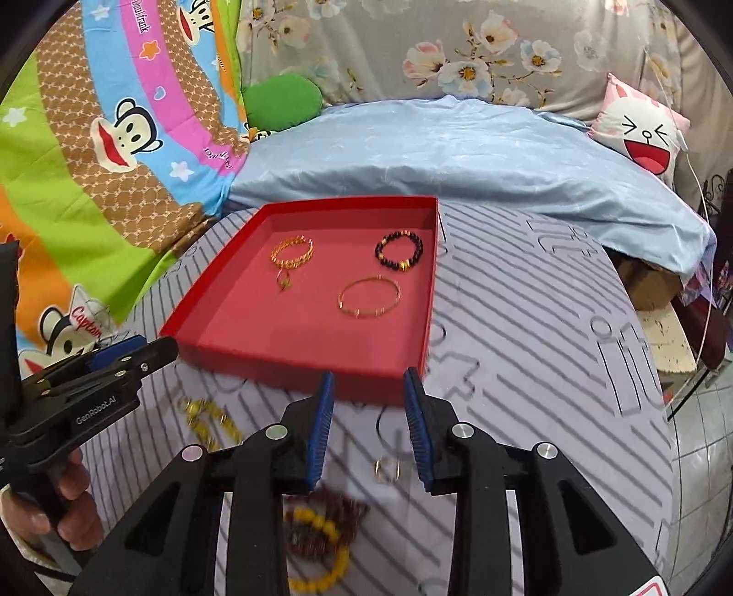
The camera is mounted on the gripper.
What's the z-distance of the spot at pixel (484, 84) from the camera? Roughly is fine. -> About 32 inches.
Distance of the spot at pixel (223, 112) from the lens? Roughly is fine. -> Roughly 25 inches from the viewpoint.
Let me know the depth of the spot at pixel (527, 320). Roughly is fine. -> Somewhere near 9 inches.
